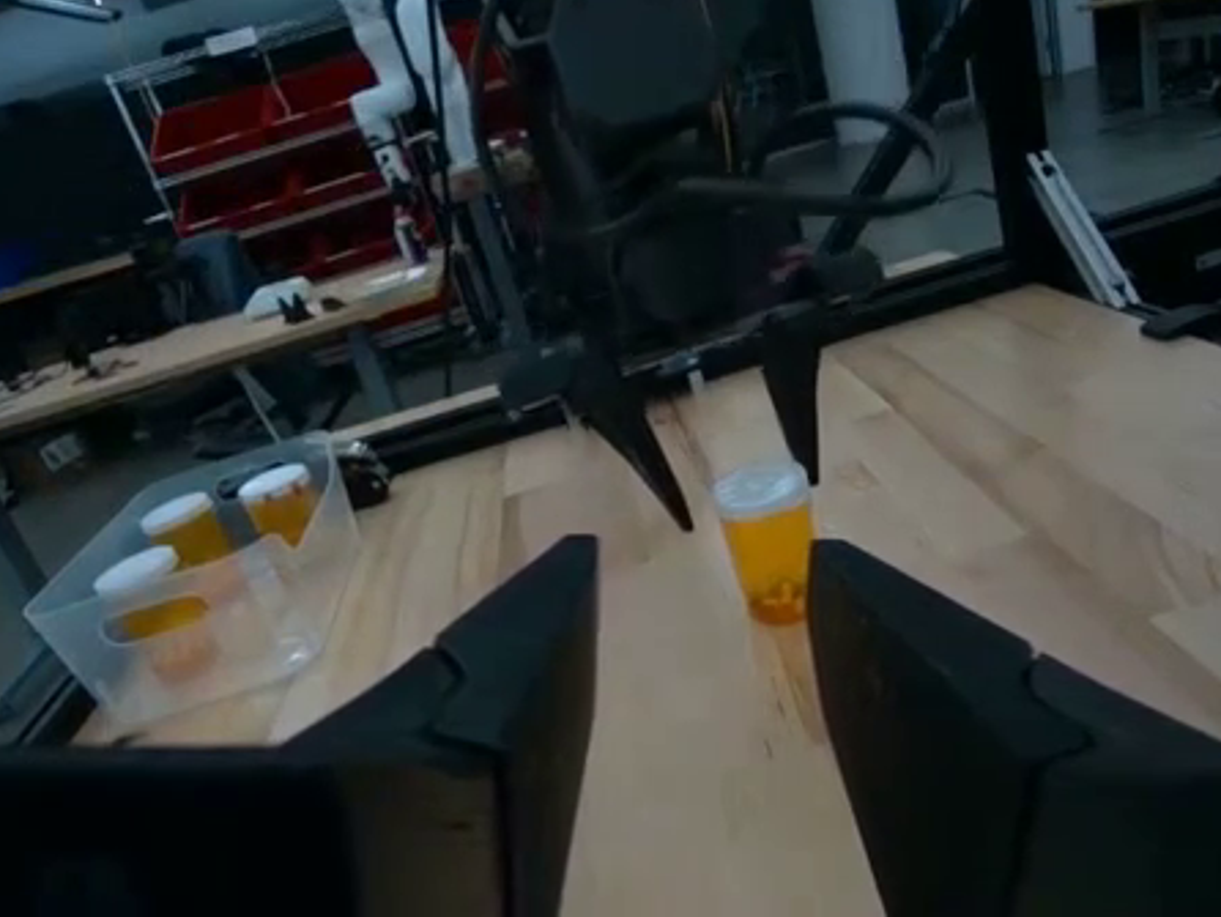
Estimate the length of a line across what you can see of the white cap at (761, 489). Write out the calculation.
Physical size ~ 4.1 cm
Edges: (717, 501), (805, 479)
Size in pixels = sqrt((805 - 717)**2 + (501 - 479)**2) = 91 px
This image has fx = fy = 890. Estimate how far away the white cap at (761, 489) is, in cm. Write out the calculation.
Distance = focal length * physical size / size in pixels = 890 * 4.1 / 91 = 40.1 cm
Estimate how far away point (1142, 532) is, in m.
0.411
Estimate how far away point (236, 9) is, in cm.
433.4
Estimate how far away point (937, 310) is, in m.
0.786
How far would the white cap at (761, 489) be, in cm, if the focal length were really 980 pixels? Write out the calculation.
Distance = focal length * physical size / size in pixels = 980 * 4.1 / 91 = 44.2 cm
